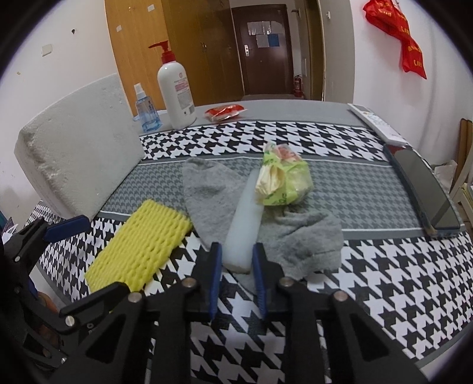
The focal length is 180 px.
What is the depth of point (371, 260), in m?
0.11
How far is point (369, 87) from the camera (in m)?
0.77
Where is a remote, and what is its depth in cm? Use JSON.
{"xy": [385, 131], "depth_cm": 21.7}
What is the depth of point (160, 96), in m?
1.24
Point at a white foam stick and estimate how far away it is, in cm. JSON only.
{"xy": [242, 235], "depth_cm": 13.1}
